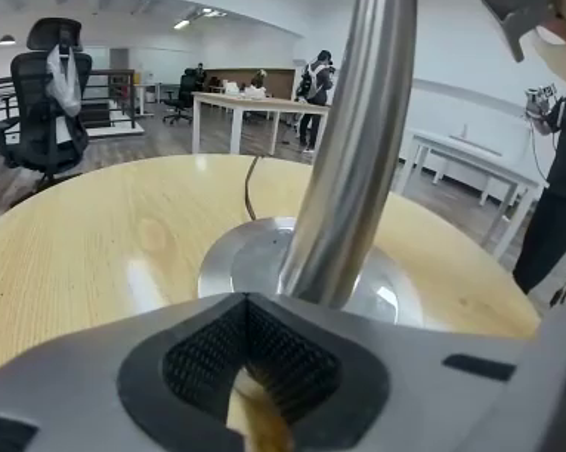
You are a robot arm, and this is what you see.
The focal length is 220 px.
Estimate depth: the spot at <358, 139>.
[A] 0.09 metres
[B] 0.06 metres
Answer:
[A]
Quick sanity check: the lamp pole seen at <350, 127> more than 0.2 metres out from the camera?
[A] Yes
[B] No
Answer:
[B]
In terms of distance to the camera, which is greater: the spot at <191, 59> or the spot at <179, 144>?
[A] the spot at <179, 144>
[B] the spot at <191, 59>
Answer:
[B]
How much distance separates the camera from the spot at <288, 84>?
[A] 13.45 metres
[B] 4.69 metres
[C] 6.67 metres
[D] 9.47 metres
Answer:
[B]
